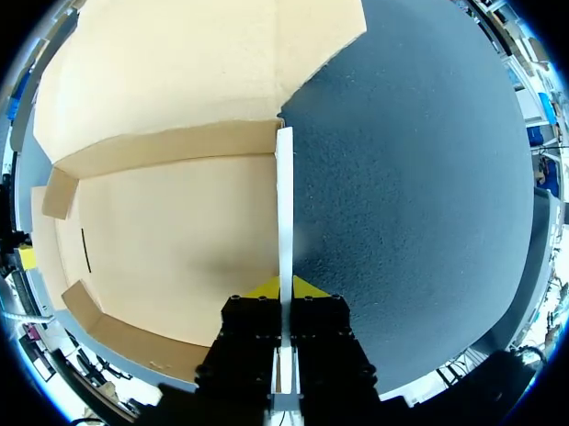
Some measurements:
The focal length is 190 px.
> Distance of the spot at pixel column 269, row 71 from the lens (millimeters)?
100
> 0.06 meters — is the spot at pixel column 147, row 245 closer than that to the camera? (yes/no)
no
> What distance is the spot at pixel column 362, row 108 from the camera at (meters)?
0.104
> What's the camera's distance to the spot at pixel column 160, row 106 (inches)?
3.9
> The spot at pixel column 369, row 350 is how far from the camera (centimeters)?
12.3
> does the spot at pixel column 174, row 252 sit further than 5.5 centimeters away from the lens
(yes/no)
yes
